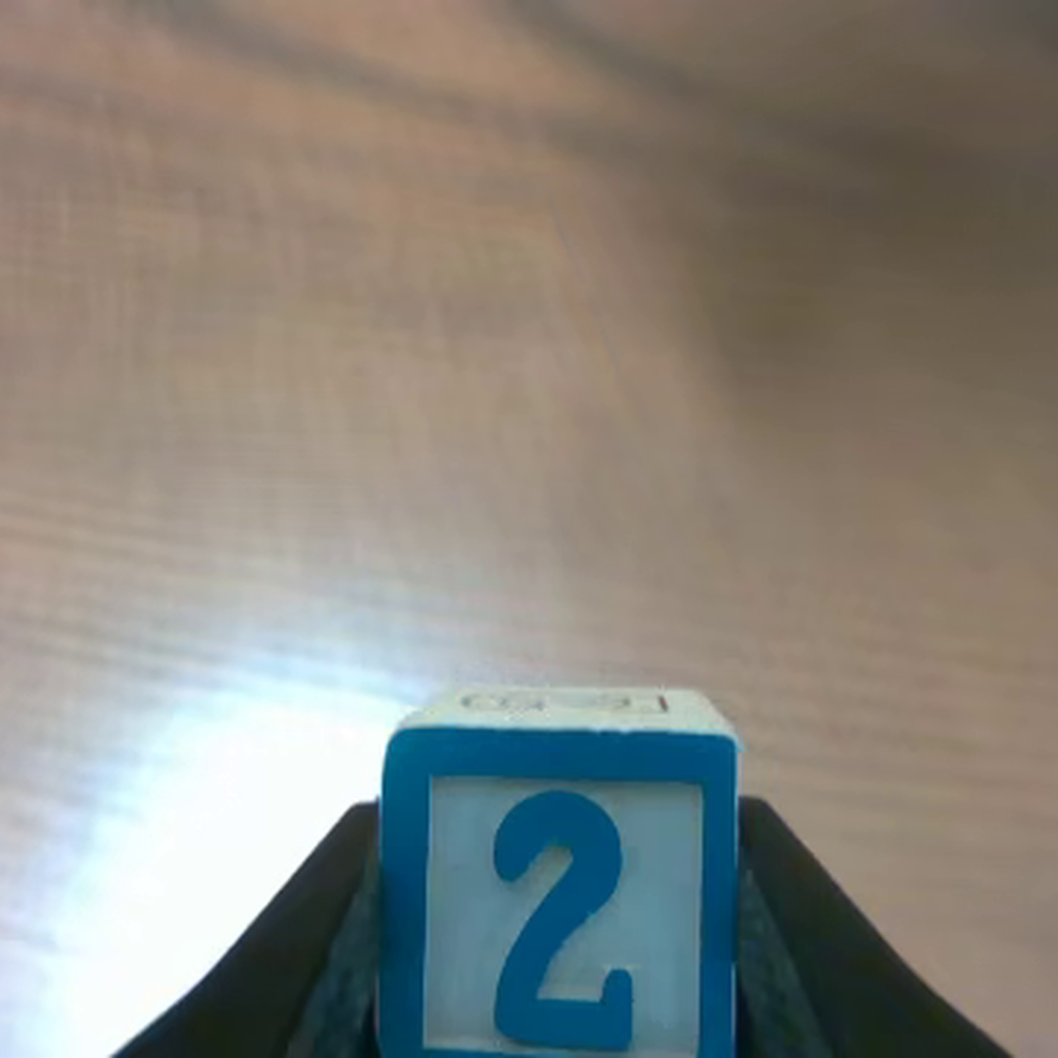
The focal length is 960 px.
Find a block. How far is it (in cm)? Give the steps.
Location: (559, 792)
Edge pixels: (383, 872), (736, 872)
Size in the image = 736 - 383 = 353 px
Physical size ≈ 2.9 cm
Depth = focal length × physical size / size in the image = 960 × 2.9 / 353 = 7.9 cm
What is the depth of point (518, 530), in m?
0.196
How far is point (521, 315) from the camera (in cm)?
19.2
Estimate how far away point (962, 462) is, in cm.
18.8
